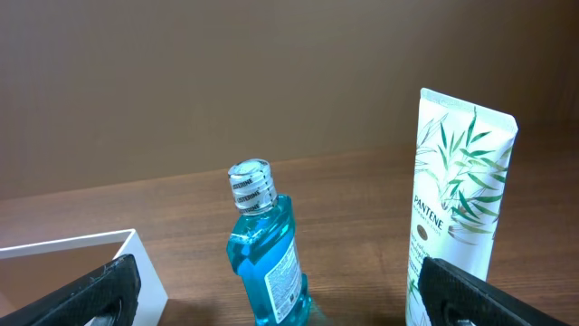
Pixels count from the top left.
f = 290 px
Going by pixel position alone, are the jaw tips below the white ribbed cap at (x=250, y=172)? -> Yes.
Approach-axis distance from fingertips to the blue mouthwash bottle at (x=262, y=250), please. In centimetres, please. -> ~9.3 centimetres.
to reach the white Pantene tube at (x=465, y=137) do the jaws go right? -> Yes.
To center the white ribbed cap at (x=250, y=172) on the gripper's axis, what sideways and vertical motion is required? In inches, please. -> 1.0 inches left; 0.8 inches down.
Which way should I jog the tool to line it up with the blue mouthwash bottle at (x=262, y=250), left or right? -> Left.
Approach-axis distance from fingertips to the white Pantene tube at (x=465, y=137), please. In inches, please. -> ~2.8 inches.
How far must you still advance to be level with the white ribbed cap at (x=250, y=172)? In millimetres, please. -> ~112 millimetres.
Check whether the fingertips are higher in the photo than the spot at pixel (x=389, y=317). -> Yes.
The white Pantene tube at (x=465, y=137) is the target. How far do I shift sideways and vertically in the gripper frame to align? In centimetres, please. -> 9.2 centimetres right; 2.0 centimetres up.
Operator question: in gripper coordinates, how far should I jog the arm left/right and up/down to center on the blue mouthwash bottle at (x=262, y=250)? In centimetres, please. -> 1.8 centimetres left; 7.4 centimetres down.
